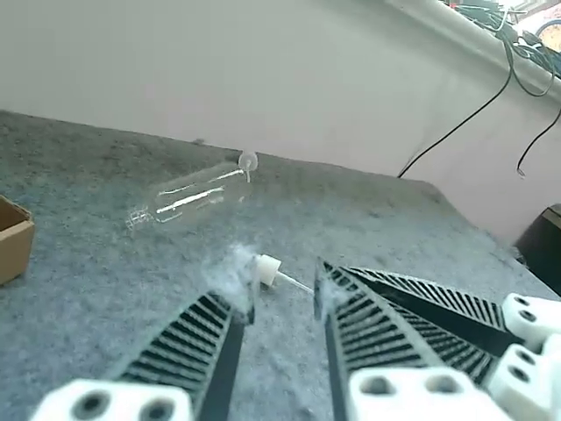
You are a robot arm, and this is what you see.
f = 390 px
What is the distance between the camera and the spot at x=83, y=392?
approx. 7.5 centimeters
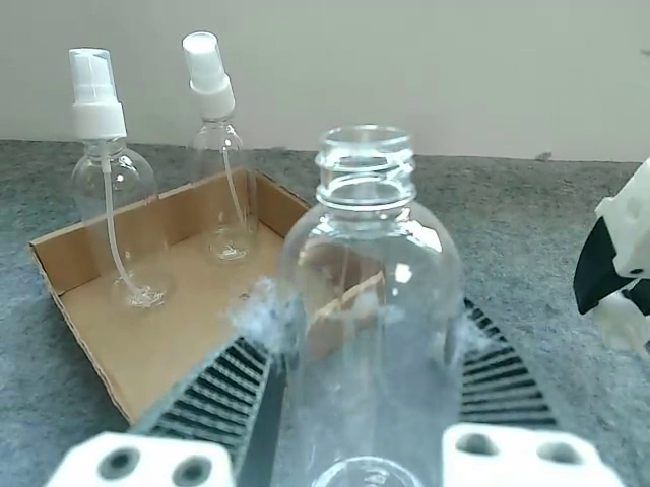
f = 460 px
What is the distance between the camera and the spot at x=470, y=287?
approx. 31.1 centimeters
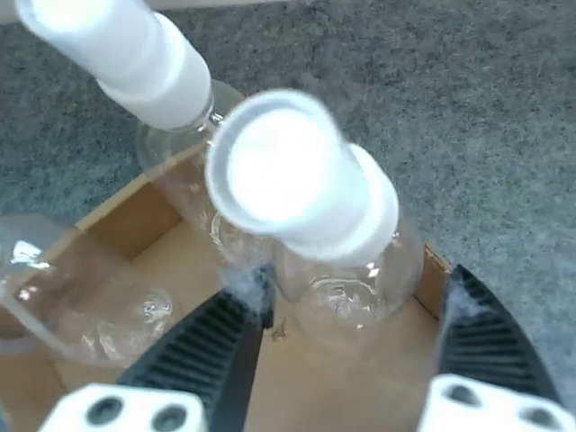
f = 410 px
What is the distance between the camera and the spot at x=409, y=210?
approx. 20.3 centimeters
